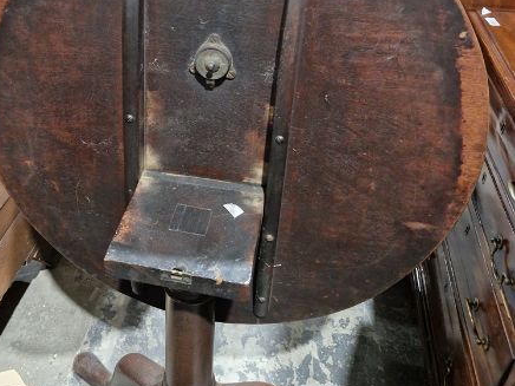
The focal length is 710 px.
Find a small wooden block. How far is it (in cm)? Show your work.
Position in the image: (189, 235)
Edge pixels: (112, 239), (259, 233)
Size in pixels = sqrt((259 - 112)^2 + (239 - 233)^2) = 147 px
Real size ≈ 22.0 cm
Distance = focal length * real size / size in pixels = 710 * 22.0 / 147 = 106.3 cm
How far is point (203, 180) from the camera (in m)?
1.149
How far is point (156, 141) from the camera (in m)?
1.140
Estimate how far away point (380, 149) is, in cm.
105.8
